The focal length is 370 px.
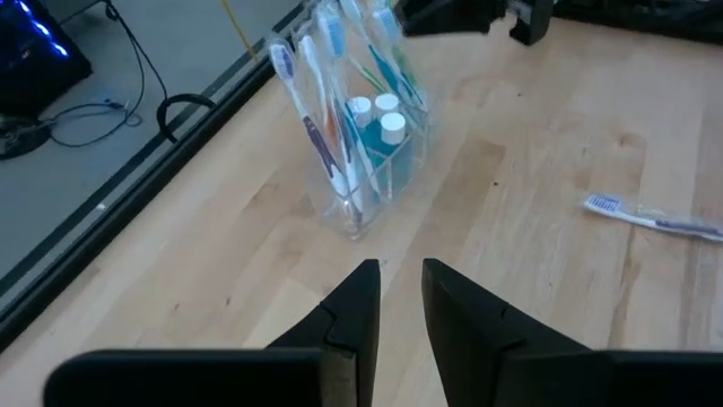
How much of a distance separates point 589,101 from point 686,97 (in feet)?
0.363

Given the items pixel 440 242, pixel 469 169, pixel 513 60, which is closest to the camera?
pixel 440 242

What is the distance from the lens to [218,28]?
2.195 meters

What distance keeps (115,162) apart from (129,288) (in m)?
1.607

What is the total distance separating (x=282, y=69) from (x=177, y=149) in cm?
22.1

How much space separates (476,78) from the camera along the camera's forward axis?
0.493 meters

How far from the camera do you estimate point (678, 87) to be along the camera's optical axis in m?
0.448

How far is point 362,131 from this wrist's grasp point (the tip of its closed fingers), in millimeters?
239

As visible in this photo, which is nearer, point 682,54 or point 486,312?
point 486,312

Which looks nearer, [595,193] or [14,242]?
[595,193]

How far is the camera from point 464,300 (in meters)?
0.077

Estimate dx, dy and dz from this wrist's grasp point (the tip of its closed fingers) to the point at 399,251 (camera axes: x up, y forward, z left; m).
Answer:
(-0.025, 0.256, -0.025)

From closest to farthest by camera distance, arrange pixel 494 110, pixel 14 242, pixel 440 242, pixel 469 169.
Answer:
1. pixel 440 242
2. pixel 469 169
3. pixel 494 110
4. pixel 14 242

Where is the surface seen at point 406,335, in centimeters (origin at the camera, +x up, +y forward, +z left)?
(-11.2, 32.0, -3.7)

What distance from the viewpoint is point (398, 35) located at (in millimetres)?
337

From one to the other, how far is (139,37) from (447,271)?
9.085 feet

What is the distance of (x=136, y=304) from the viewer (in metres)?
0.360

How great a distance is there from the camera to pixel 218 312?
1.140 feet

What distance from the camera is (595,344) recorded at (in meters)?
0.302

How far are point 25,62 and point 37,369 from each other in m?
2.265

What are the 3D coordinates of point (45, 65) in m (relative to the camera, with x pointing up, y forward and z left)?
(0.754, 1.921, 1.690)

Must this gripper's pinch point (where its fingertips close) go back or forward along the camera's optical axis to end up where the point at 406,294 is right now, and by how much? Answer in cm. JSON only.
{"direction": "forward", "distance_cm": 23.1}

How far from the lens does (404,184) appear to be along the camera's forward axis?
0.406m

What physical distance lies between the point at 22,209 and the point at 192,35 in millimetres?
1292

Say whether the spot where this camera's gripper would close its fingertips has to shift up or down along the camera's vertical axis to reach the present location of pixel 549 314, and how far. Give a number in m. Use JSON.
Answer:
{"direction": "down", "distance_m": 0.075}

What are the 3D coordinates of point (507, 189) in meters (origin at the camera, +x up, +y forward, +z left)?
(0.019, 0.393, -0.154)
